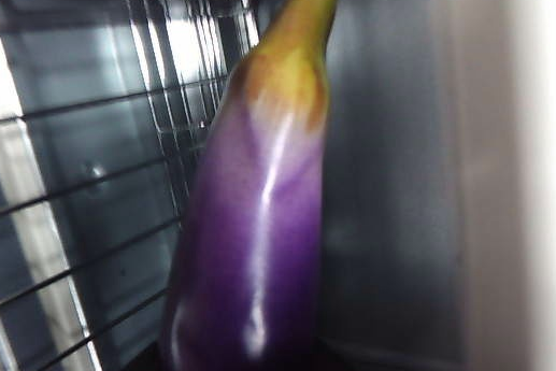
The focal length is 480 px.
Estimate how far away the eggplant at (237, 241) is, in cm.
9.9
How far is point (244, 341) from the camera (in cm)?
9.0
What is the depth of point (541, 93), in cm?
9.6
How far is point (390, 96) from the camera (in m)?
0.259
